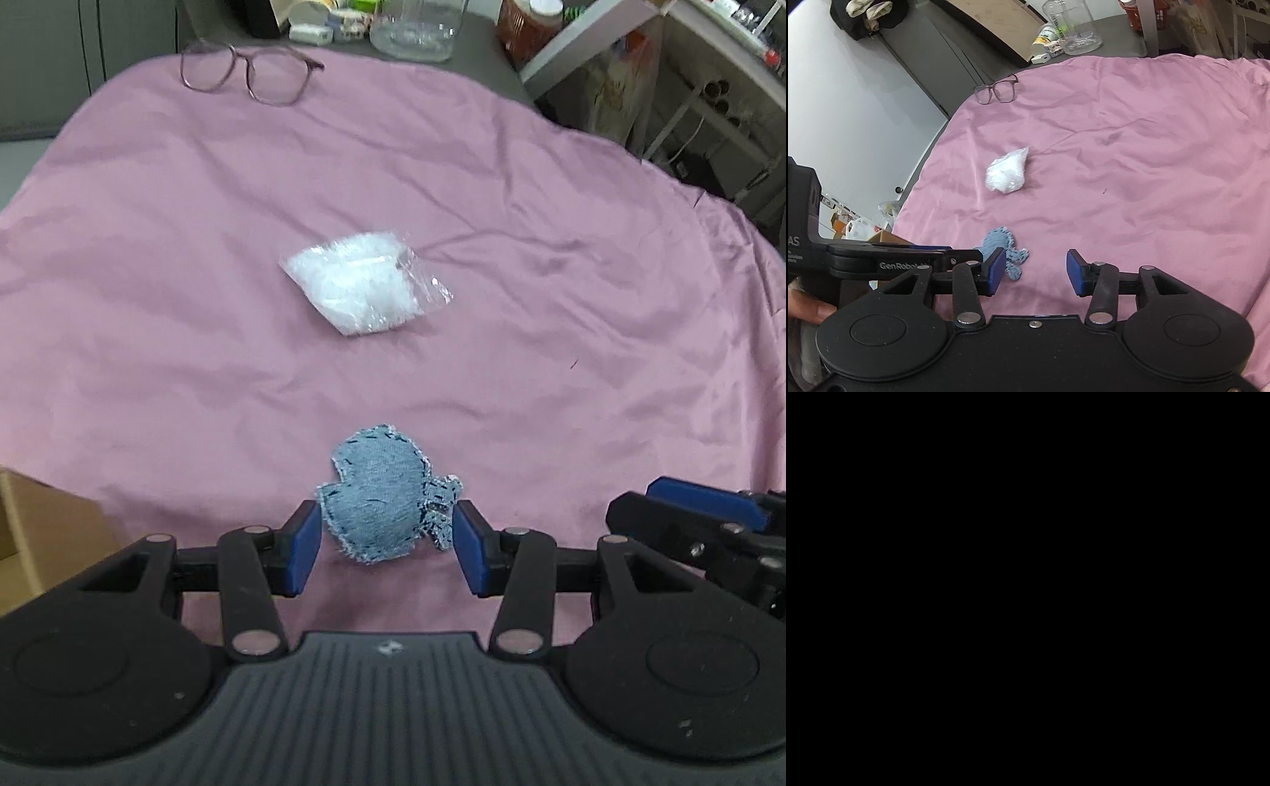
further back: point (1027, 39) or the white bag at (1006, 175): point (1027, 39)
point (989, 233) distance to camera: 0.285 m
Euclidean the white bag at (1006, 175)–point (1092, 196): 0.123 m
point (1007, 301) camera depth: 0.235 m
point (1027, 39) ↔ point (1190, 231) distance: 0.766 m
